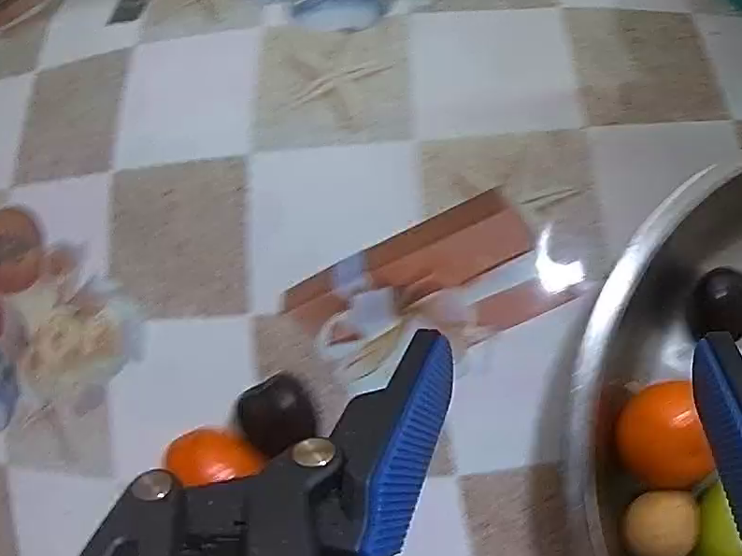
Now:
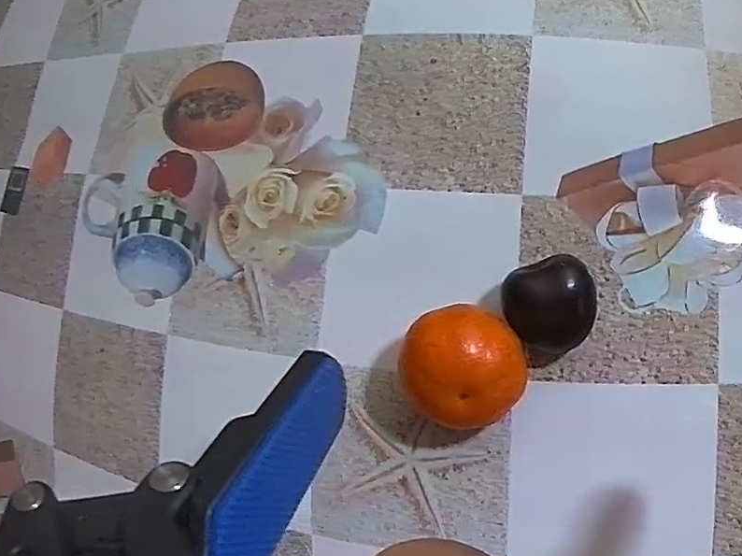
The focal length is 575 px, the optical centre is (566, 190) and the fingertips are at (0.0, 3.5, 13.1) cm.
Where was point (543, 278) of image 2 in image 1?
[260, 400]
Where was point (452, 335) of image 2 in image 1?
[193, 458]
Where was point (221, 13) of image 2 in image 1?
[6, 158]
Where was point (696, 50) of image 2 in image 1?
[406, 143]
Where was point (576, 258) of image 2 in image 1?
[295, 375]
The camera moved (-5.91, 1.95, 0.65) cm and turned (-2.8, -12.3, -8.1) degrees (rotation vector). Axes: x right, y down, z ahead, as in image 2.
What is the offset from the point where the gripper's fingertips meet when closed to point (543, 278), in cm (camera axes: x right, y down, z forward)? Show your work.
In image 1: (260, 400)
Lens distortion: too large to triangulate
Depth ≈ 15.9 cm
Right of the camera = (x − centre x) × depth ÷ focal length = (543 − 566) × 15.9 ÷ 575 = -0.6 cm
Down from the camera = (y − centre y) × depth ÷ focal length = (278 − 190) × 15.9 ÷ 575 = 2.4 cm
From the fingertips = (right, down, depth) − fingertips = (-0.6, 2.4, 15.9) − (0.0, 3.5, 13.1) = (-0.6, -1.1, 2.8) cm
Between the fingers? no
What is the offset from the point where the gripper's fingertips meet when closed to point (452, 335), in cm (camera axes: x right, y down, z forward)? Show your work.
In image 1: (193, 458)
Lens distortion: too large to triangulate
Depth ≈ 14.6 cm
Right of the camera ≈ -3.0 cm
Down from the camera ≈ 3.8 cm
From the fingertips = (right, down, depth) − fingertips = (-3.0, 3.8, 14.6) − (0.0, 3.5, 13.1) = (-3.0, 0.3, 1.5) cm
Between the fingers? maybe
